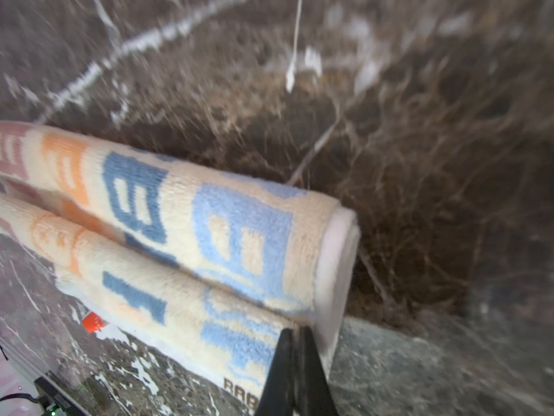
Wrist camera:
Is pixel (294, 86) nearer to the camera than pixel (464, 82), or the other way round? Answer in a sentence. Pixel (464, 82) is nearer.
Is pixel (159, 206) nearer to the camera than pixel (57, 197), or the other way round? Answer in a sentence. Pixel (159, 206) is nearer.
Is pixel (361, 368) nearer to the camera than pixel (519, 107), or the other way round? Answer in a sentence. Pixel (519, 107) is nearer.
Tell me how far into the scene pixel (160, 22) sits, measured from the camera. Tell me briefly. Close to 10.5 centimetres.
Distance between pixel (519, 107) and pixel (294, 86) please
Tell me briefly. Around 6.5 centimetres.
